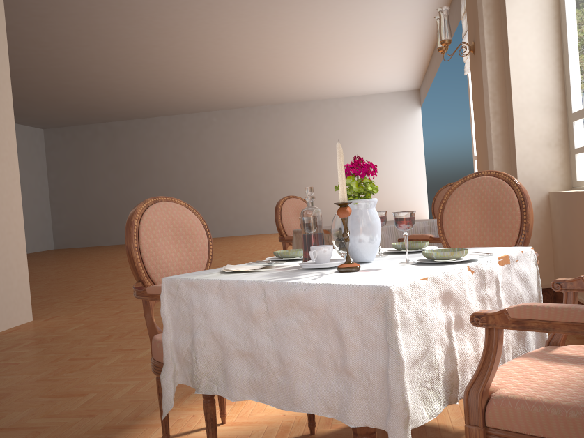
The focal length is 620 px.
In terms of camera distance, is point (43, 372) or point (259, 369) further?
point (43, 372)

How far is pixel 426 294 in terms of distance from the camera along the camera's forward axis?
1352 mm

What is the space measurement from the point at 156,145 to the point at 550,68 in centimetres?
1680

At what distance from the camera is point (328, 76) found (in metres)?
15.6

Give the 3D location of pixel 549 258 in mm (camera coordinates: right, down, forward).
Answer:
(1789, 274, 4320)

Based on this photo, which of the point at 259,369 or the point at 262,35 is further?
the point at 262,35

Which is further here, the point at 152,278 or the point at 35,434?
the point at 35,434

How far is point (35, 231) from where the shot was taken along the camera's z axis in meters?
19.4

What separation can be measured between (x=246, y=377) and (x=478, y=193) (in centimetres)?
135

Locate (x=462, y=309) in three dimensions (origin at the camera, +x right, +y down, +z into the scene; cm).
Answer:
(40, 21, 146)

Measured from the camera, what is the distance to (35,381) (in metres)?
3.38

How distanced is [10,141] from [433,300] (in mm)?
4985

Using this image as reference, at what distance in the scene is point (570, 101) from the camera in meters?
4.17

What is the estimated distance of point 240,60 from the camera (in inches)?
518

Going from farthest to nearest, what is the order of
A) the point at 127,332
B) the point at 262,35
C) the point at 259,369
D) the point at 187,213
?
the point at 262,35 → the point at 127,332 → the point at 187,213 → the point at 259,369

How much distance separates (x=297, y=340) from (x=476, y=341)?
445 mm

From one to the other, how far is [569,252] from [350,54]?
10234 millimetres

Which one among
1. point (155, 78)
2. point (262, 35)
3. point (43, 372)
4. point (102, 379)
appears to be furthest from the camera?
point (155, 78)

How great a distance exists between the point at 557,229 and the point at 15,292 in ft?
14.3

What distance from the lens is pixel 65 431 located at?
2528mm

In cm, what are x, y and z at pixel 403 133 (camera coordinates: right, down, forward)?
(336, -258, 1875)

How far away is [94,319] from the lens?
5.32 m

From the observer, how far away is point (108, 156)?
20104 mm
